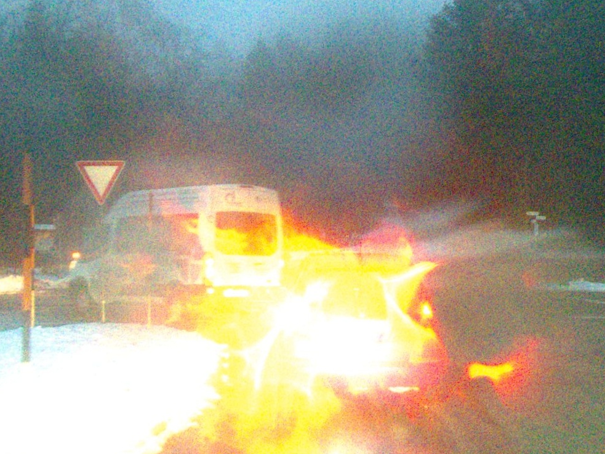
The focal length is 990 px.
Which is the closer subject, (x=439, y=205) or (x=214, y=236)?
(x=214, y=236)

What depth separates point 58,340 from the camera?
1422cm

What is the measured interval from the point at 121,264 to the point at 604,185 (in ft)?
106

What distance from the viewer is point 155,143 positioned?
17777 mm

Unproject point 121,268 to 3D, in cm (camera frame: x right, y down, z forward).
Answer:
(-388, 85, 2185)

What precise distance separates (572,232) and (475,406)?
42.6 meters

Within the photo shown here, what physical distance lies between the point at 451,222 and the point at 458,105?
20.2 feet

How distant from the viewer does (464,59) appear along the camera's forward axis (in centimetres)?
5565

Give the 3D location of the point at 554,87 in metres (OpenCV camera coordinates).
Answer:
(12.83, -6.79, 49.87)

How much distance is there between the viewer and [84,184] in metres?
17.7

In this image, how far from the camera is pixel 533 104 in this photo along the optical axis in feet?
168

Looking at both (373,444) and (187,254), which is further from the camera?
(187,254)

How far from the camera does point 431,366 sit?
9370 mm

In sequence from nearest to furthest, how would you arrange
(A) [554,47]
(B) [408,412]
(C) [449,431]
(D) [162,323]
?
1. (C) [449,431]
2. (B) [408,412]
3. (D) [162,323]
4. (A) [554,47]

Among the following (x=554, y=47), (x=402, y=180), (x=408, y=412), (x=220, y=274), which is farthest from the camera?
(x=402, y=180)

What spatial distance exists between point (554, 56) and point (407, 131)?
1057 centimetres

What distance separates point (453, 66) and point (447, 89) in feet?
4.44

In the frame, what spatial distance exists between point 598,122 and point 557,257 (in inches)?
557

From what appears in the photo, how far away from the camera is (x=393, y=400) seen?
32.6 feet

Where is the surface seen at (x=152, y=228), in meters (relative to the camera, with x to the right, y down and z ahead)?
(-2.64, 0.02, 17.84)

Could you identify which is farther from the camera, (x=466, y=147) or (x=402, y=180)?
(x=402, y=180)

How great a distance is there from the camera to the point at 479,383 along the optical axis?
11.6 metres

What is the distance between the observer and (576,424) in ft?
29.0
